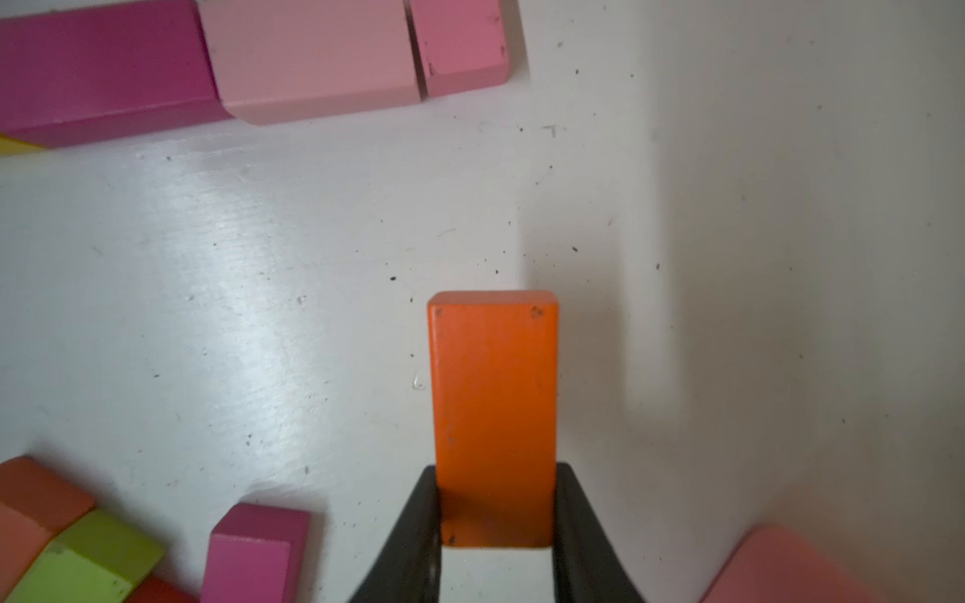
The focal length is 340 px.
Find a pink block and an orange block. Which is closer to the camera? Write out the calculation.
Pink block: pixel (306, 59), depth: about 10.9 cm
Orange block: pixel (490, 329), depth: about 7.8 cm
Comparison: 7.8 < 10.9
Answer: orange block
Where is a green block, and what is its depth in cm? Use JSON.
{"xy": [98, 560], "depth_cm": 11.7}
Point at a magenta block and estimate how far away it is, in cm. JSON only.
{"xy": [256, 547], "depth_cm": 12.2}
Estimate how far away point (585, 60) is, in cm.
13.2
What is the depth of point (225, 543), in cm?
12.0
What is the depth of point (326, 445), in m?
0.135
